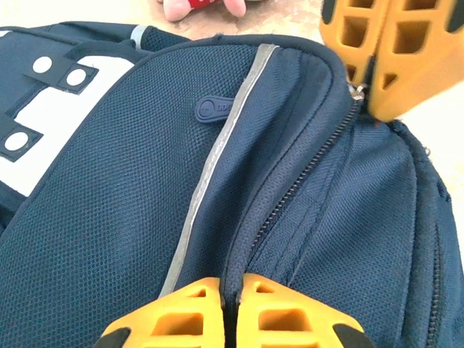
Prompt: Pretend the robot grabs the zipper @ (357, 94) and brings it to the bag @ (157, 160). Does the gripper carry it left or right in the frame?
Response: left

Prompt: To land on the bag @ (157, 160), should the zipper @ (357, 94) move up or down on screen?
Response: down

